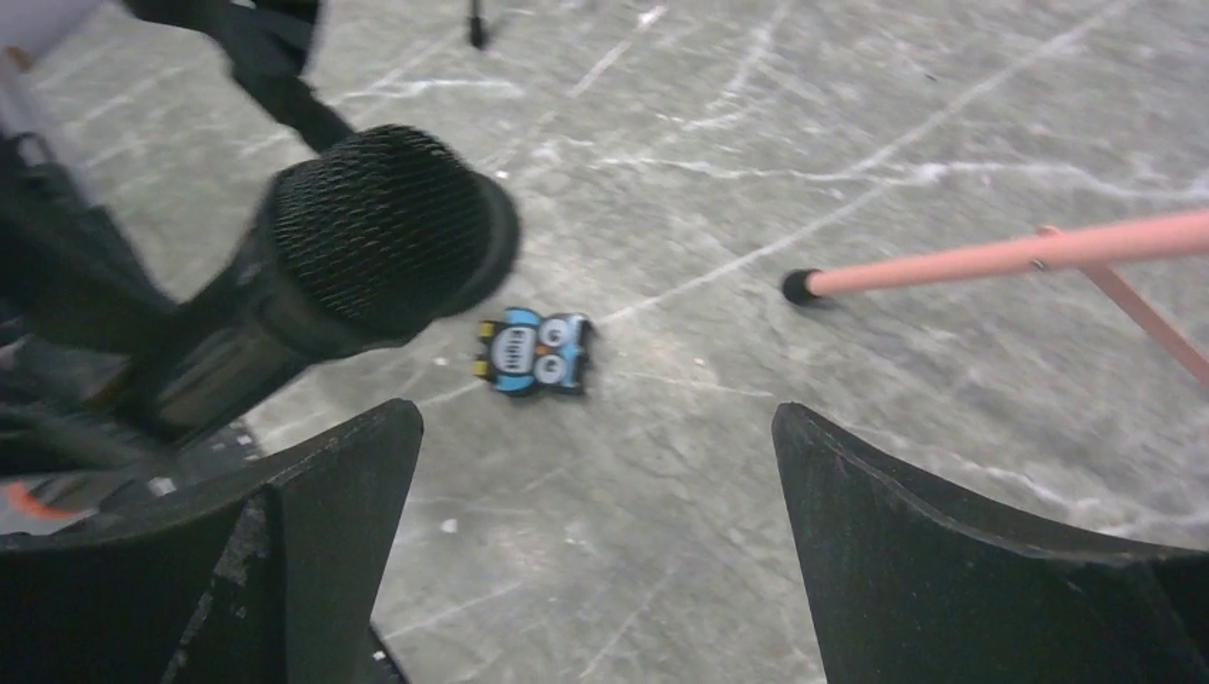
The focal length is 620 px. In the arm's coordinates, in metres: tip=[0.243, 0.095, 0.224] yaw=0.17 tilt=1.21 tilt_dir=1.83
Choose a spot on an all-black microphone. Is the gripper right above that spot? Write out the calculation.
All-black microphone: pixel (379, 248)
Where the gripper would land: (696, 495)
Gap right in the image: about -0.041 m
Gap up in the image: about 0.033 m
Image right, in the arm's axes = (cos(yaw), sin(yaw)) = (cos(0.17), sin(0.17)) = (0.986, 0.169)
Image up, in the arm's axes = (-sin(yaw), cos(yaw)) = (-0.169, 0.986)
Move = gap right * image right + gap up * image up = -0.041 * (0.986, 0.169) + 0.033 * (-0.169, 0.986) = (-0.046, 0.026) m
New position = tip + move = (0.243, 0.095) + (-0.046, 0.026) = (0.197, 0.121) m
Distance to move = sqrt((-0.046)^2 + 0.026^2) = 0.053 m
Lined up (within 0.02 m)? 0.053 >= 0.02, so no
